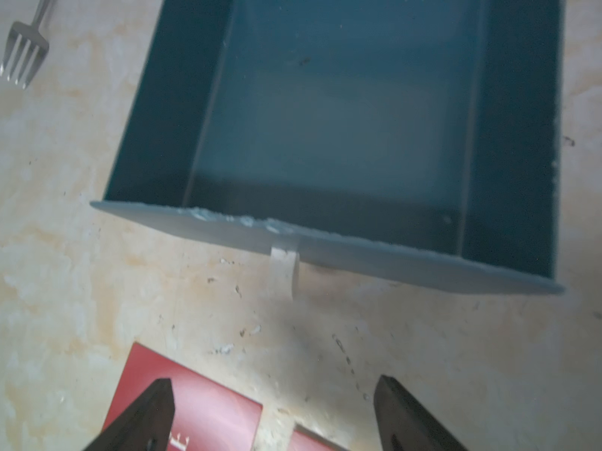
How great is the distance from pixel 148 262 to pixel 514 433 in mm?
225

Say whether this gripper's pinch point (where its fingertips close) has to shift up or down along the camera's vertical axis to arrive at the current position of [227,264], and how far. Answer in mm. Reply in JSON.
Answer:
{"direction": "up", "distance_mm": 31}

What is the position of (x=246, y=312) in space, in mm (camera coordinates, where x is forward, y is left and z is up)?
(154, 35, -51)

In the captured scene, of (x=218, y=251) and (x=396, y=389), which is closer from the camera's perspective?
(x=396, y=389)

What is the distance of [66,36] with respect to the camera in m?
0.25

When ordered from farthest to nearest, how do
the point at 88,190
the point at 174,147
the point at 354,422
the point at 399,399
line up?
the point at 88,190, the point at 174,147, the point at 354,422, the point at 399,399

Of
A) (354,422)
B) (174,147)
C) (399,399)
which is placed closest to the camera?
(399,399)

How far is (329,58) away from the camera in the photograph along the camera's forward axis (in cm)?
18.2

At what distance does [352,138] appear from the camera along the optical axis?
0.17m

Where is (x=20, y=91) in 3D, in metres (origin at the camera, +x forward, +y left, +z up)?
(0.243, 0.294, 0.132)

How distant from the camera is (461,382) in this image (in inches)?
5.17

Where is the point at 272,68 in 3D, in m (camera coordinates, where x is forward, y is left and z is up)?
(0.187, 0.022, 0.105)

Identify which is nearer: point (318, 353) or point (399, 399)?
point (399, 399)

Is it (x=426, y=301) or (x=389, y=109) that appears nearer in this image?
(x=426, y=301)

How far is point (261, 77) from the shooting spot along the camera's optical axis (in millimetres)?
186

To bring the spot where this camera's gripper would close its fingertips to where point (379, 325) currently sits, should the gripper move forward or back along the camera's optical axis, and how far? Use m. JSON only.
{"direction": "forward", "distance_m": 0.050}

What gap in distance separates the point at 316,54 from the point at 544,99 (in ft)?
0.42

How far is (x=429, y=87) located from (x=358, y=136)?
1.95 inches

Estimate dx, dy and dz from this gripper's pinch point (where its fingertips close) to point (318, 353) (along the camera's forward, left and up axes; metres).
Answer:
(0.051, -0.018, -0.013)

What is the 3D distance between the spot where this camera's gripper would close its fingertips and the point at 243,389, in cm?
6.7

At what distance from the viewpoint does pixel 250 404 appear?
14.0 centimetres

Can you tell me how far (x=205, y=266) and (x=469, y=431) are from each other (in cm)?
16.4

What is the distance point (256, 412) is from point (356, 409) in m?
0.06

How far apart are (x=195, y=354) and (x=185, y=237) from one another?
73mm

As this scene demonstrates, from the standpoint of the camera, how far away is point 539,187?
0.11 meters

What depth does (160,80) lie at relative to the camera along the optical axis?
0.14 metres

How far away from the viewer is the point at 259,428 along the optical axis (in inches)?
5.38
